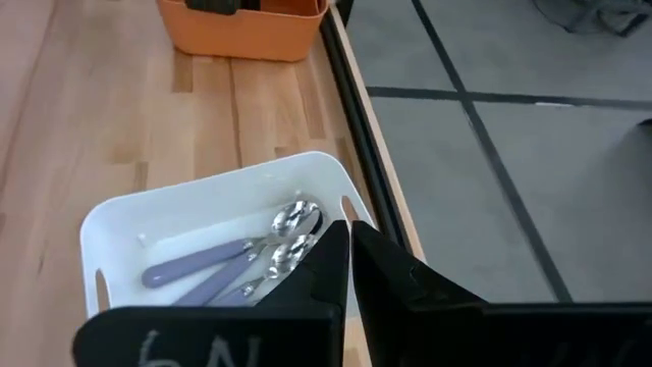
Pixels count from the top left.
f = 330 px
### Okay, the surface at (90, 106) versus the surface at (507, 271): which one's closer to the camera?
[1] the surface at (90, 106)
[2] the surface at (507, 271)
[1]

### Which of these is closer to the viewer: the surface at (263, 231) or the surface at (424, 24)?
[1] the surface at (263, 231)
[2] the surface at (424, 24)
[1]

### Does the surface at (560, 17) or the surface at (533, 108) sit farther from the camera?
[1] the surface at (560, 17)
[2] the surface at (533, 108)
[1]

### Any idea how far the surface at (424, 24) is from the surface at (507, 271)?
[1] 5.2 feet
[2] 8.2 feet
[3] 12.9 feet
[1]

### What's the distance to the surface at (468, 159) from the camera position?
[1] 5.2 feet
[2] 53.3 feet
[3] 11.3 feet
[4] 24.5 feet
[1]

